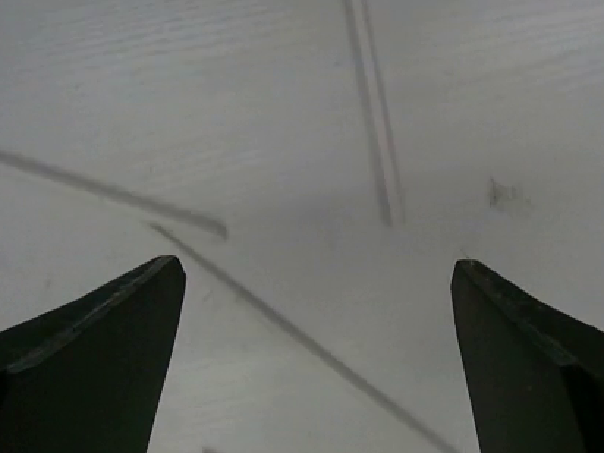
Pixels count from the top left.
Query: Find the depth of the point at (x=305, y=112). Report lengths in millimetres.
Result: about 225 millimetres
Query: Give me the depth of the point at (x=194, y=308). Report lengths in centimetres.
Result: about 25 centimetres
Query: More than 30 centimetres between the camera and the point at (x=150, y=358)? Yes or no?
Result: no
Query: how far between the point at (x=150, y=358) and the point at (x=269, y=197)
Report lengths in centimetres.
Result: about 12 centimetres
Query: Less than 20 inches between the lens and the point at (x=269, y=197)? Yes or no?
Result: yes
